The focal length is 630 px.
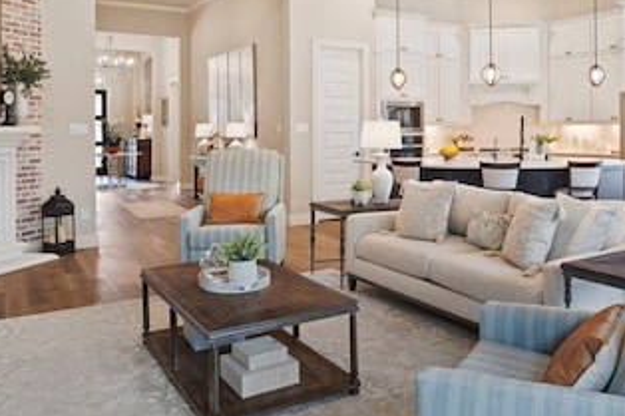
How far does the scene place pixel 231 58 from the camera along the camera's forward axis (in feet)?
32.7

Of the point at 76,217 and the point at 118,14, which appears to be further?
the point at 118,14

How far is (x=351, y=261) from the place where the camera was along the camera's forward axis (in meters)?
4.81

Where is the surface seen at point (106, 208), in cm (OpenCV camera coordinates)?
(-301, -7, 1039)

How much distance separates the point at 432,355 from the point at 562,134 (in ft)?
21.8

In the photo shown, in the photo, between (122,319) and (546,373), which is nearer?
(546,373)

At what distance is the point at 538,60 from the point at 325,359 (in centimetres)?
706

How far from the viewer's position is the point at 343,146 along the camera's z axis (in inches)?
322

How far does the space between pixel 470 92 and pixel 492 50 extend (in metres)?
0.74

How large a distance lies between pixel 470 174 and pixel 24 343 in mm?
4239

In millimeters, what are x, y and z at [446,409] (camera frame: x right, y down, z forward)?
(370, 536, 1735)

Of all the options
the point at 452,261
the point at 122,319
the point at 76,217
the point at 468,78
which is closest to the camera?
the point at 452,261

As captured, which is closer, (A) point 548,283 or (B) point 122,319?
(A) point 548,283

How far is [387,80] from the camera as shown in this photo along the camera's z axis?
861cm

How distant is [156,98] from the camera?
1523 centimetres

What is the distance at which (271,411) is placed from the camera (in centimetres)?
285

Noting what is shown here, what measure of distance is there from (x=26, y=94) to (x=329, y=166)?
3356mm

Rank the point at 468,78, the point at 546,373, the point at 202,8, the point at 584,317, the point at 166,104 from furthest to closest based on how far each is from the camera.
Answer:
the point at 166,104, the point at 202,8, the point at 468,78, the point at 584,317, the point at 546,373

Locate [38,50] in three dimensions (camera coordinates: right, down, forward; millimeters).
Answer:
(-2590, -1564, 6585)

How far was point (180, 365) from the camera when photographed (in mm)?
3428

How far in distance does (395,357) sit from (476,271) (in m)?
0.64

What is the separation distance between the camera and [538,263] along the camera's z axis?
333cm

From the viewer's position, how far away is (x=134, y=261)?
6282 mm
